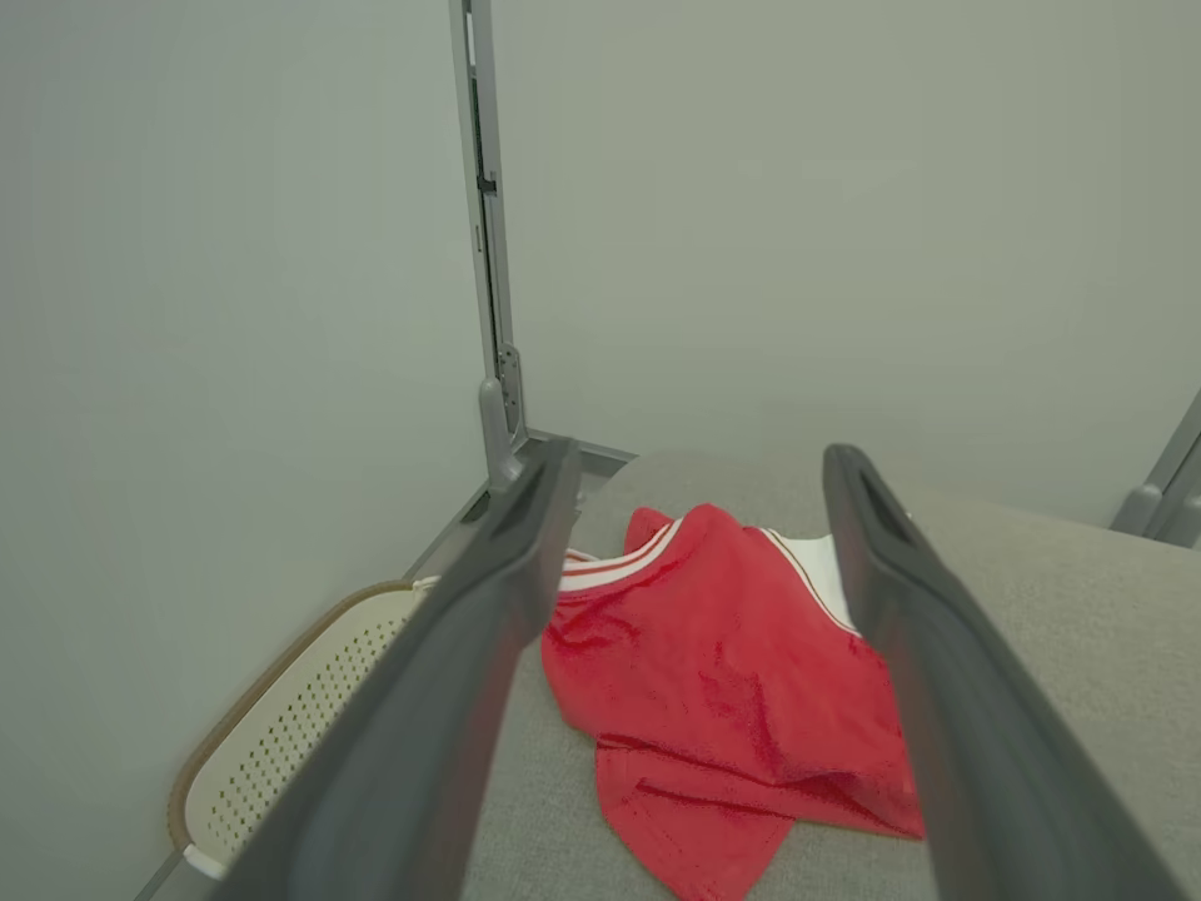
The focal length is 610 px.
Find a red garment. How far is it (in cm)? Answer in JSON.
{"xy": [717, 673], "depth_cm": 33.7}
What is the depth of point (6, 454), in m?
0.330
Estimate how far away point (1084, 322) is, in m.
0.743
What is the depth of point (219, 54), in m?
0.405
